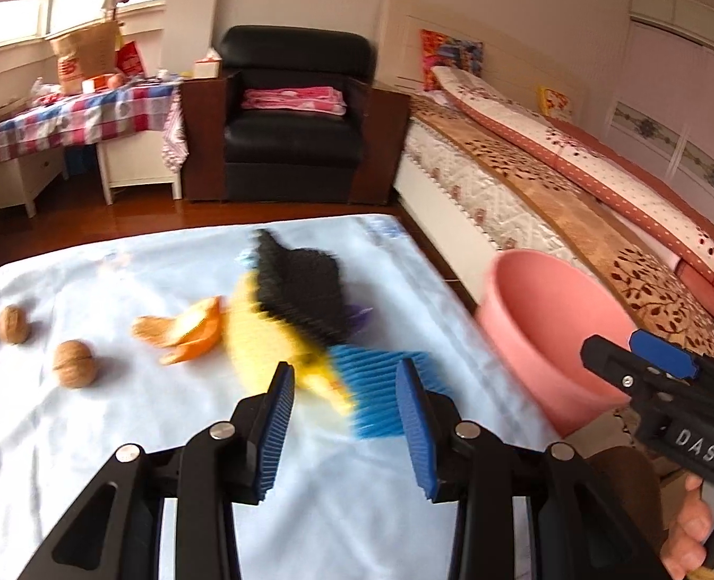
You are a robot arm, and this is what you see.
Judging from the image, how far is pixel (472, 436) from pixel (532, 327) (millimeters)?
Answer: 413 millimeters
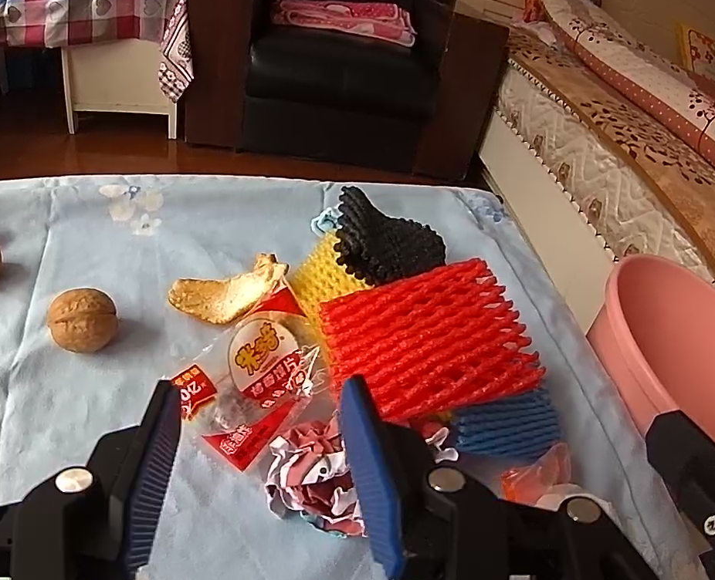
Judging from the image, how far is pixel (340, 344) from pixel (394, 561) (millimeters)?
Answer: 134 millimeters
